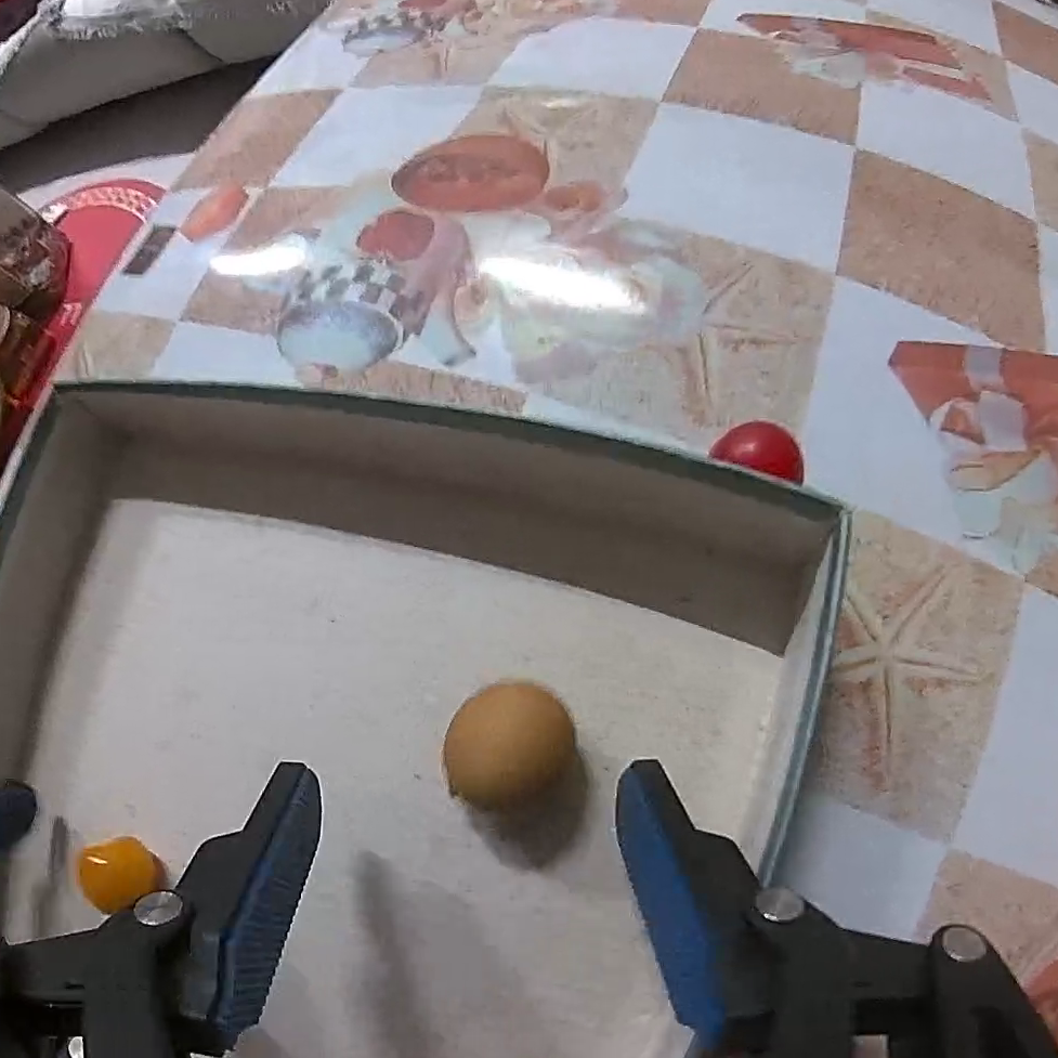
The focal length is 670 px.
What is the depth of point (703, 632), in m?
0.13
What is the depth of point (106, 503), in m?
0.19
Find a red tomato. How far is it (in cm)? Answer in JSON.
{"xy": [756, 452], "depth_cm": 12.2}
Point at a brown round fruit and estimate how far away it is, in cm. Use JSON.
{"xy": [510, 744], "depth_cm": 11.5}
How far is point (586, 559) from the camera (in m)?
0.14
